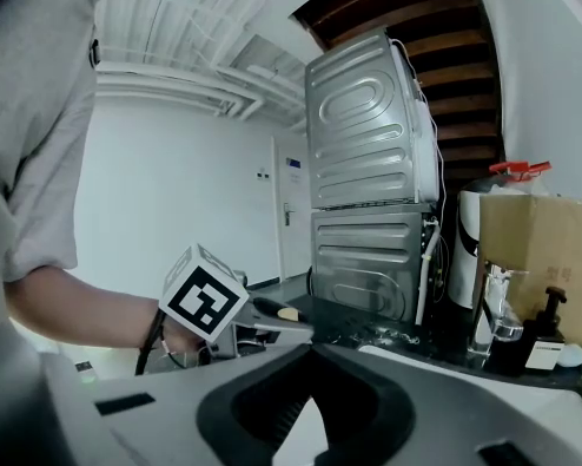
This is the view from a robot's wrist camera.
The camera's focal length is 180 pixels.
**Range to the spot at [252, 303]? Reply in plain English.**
I'd estimate 23.2 cm.

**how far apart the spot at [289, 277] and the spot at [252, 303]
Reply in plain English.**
It comes to 248.1 cm.

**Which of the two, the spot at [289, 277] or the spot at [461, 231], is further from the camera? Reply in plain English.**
The spot at [289, 277] is more distant.

